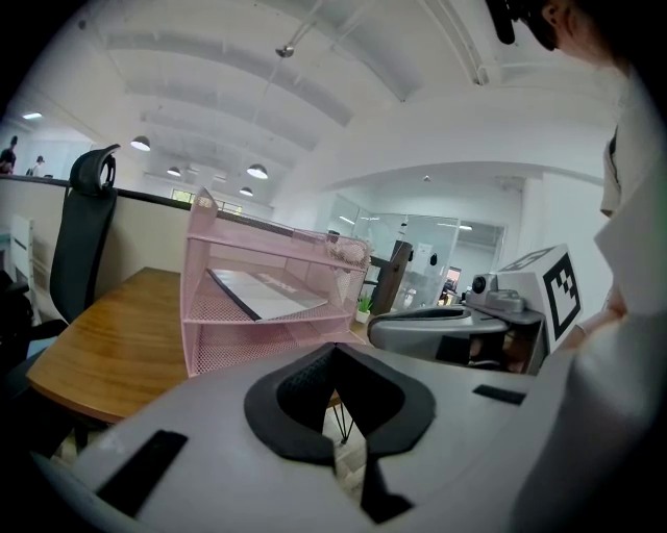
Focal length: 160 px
> Need the closer of the point at <301, 213> and the point at <373, 152> to the camera.
The point at <373, 152>, by the look of it.
> Let me know the depth of the point at <337, 146>. Give it in m. A rough figure will do.
About 2.7m.
> Which lies at a shorter distance from the camera: the point at <423, 264> or the point at <239, 169>?
Should be the point at <423, 264>.
> Tell me the distance from the viewpoint to the point at <372, 163>. Give it in m. A rough figure will do.
It's 2.0m away.
> Between the point at <423, 264> and the point at <373, 152>, what's the distance? Give it in m. A rough figure will do.
About 2.5m apart.
> Between the point at <239, 169> and the point at <337, 146>, what's the distance? Give it in m. A rough figure will do.
It's about 3.2m.
